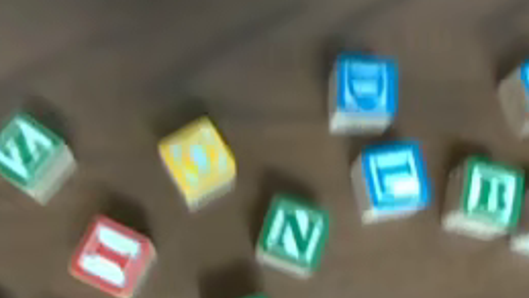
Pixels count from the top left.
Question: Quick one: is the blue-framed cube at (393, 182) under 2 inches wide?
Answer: Yes.

